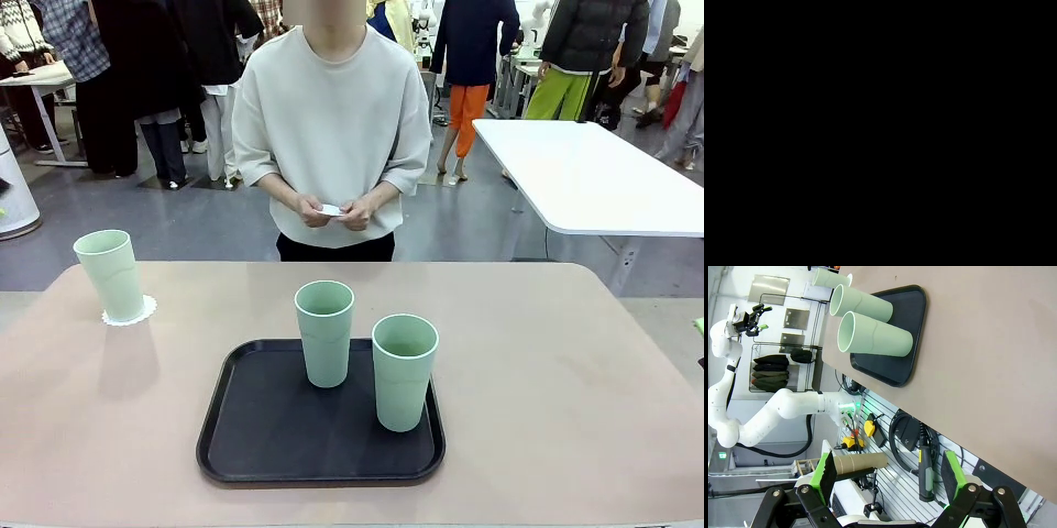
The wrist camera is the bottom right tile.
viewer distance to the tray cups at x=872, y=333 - 37.9cm
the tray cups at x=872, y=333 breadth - 7.5cm
